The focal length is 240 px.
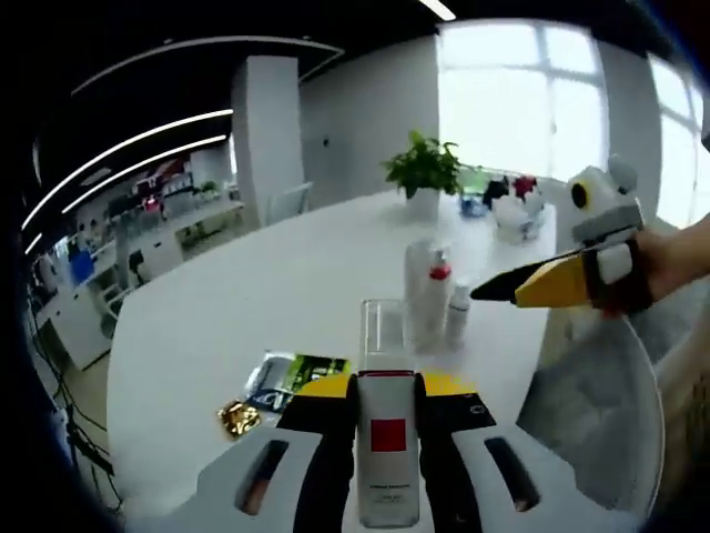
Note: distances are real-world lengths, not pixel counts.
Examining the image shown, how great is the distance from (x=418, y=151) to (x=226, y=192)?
182.53 inches

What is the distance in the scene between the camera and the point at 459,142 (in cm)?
199.6

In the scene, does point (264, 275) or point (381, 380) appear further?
point (264, 275)

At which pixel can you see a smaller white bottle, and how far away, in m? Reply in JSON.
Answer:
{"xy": [458, 317], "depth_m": 0.329}

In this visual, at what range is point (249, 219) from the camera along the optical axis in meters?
2.57

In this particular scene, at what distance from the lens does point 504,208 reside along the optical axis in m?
0.72

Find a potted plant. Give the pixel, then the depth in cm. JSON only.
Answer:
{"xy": [422, 178], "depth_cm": 89.7}

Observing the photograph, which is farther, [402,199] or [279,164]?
[279,164]

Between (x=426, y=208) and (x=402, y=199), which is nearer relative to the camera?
(x=426, y=208)

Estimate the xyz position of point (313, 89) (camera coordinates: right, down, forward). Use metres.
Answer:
(-0.964, -2.729, 2.606)

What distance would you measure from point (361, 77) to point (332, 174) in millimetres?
1464

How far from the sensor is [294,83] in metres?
2.04

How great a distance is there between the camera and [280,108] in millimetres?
2073

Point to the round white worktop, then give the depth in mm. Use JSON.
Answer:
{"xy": [255, 300], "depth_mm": 514}

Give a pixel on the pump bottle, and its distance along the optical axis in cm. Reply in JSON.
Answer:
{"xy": [439, 298], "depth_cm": 34.4}

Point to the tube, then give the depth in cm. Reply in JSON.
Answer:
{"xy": [417, 291], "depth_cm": 29.8}

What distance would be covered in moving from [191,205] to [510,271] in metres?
4.93

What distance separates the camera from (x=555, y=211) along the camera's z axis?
1175 millimetres

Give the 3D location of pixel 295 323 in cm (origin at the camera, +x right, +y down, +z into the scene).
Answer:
(-16.4, 10.0, 44.0)

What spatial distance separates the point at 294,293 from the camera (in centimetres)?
53.4

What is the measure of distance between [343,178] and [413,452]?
3.28 m

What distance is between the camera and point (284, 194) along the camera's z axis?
45.61 inches
